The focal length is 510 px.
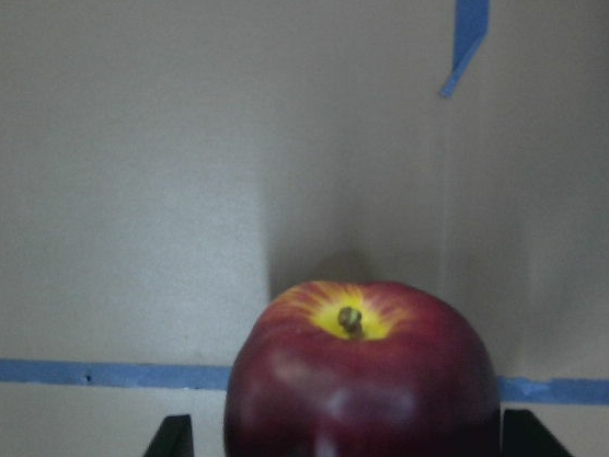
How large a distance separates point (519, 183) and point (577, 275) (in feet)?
0.120

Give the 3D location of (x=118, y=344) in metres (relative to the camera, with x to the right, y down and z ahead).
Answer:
(-0.070, 0.044, 0.192)

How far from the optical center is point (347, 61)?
0.526 feet

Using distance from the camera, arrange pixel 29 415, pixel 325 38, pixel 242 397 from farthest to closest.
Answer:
1. pixel 29 415
2. pixel 325 38
3. pixel 242 397

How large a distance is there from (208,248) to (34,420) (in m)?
0.107

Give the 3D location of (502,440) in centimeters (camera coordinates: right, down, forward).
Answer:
(5.6, 6.0, 14.2)

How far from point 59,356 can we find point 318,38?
0.152m

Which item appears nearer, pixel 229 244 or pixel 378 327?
pixel 378 327

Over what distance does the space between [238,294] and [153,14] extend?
0.097 meters

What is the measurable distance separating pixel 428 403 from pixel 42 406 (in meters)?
0.159

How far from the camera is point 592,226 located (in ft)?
0.530

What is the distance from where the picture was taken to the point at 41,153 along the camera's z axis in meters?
0.180

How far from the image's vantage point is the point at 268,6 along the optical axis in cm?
16.0

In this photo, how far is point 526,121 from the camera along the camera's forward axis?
0.157 metres

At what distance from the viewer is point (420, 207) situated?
6.58 inches

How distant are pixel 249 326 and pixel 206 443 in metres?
0.053

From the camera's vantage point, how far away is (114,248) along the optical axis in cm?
18.4

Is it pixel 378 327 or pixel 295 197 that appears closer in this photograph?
pixel 378 327

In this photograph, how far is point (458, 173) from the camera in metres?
0.163

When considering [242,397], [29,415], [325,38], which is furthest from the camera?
[29,415]

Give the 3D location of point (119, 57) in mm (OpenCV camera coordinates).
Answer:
(-61, -56, 169)

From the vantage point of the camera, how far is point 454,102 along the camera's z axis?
0.521 feet
